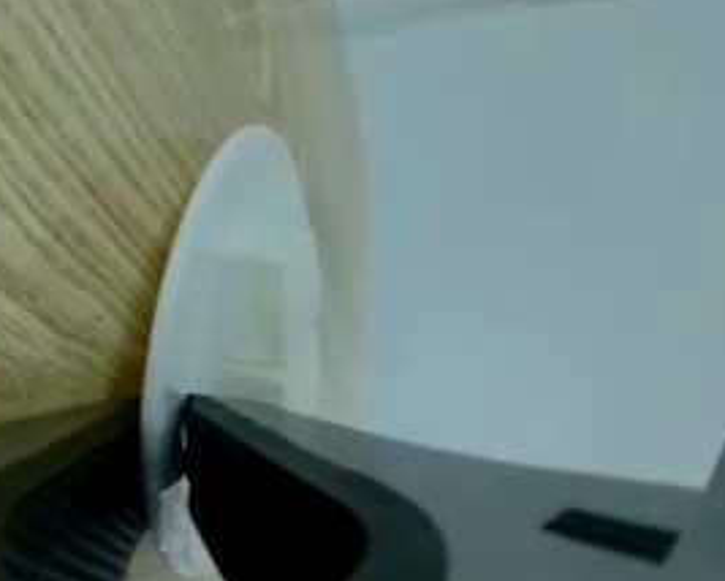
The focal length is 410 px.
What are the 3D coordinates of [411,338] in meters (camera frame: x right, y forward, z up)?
(0.093, 0.839, -0.090)

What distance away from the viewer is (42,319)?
0.208 feet

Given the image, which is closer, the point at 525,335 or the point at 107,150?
the point at 107,150

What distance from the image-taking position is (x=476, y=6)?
0.60m

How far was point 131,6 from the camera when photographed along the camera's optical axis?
74mm

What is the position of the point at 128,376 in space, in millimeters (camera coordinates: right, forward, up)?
(-64, 106, -28)

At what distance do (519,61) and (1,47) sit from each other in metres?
0.73

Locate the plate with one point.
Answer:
[251,226]

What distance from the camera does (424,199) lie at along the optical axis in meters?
0.73

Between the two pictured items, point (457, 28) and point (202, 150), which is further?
point (457, 28)

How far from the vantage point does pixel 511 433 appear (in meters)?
0.87

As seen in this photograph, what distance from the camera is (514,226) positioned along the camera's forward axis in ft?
2.38

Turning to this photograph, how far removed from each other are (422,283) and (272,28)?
2.135ft

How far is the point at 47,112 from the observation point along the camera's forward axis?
0.185 ft

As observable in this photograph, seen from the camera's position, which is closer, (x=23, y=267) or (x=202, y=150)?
(x=23, y=267)

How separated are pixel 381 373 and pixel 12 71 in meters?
0.86

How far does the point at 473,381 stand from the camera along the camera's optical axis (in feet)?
2.77

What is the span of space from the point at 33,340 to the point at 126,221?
0.04 m
